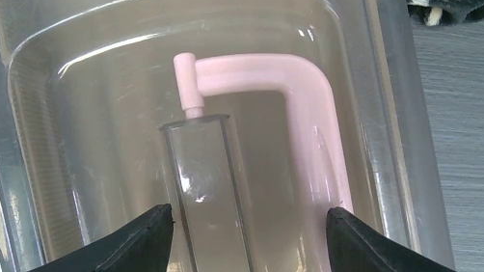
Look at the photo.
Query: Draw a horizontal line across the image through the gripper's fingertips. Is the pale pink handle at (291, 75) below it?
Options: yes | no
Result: no
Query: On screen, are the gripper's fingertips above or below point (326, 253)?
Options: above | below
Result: above
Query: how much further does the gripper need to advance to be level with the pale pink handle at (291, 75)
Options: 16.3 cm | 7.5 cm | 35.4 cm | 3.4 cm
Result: 3.4 cm
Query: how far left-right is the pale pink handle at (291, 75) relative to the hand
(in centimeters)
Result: right by 1.6 cm
